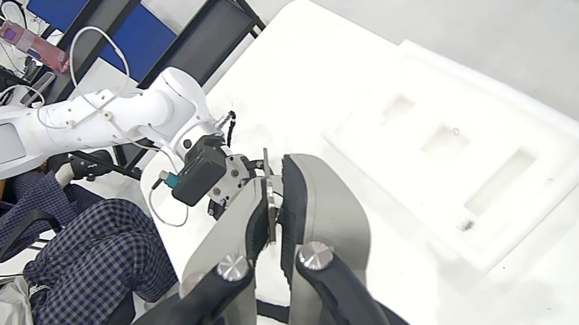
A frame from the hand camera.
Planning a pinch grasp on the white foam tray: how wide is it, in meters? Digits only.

0.207

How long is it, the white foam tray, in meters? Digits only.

0.293

